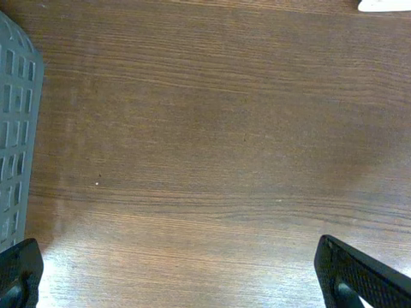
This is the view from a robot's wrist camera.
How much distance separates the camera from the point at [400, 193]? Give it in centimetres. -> About 39.1 cm
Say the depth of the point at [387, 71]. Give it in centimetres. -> About 37.4 cm
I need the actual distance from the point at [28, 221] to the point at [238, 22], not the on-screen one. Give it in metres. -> About 0.387 m
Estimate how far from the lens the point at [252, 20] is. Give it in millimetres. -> About 356 mm
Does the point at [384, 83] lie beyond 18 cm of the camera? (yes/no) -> Yes
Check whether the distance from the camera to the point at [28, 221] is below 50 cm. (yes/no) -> Yes
